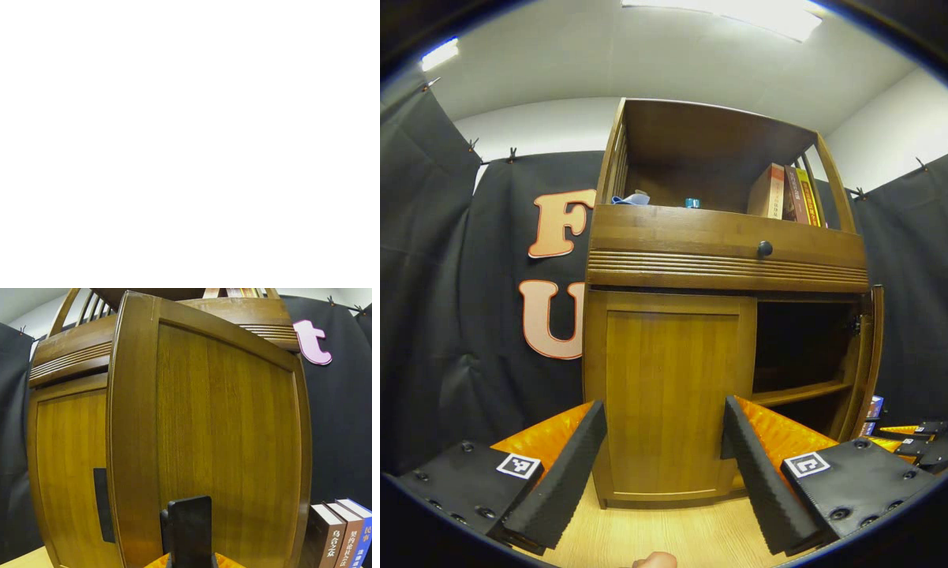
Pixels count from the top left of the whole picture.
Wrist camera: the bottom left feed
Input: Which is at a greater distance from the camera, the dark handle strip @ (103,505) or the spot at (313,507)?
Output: The more distant is the spot at (313,507).
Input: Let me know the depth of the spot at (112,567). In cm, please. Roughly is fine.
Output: Roughly 33 centimeters.
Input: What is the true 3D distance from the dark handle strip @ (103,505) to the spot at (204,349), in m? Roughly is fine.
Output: Best guess: 0.30 meters.
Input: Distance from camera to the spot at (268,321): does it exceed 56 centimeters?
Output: no
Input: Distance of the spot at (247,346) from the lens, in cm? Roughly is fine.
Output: The camera is 24 centimeters from the spot at (247,346).
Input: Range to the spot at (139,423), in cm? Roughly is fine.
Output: 16 centimeters.
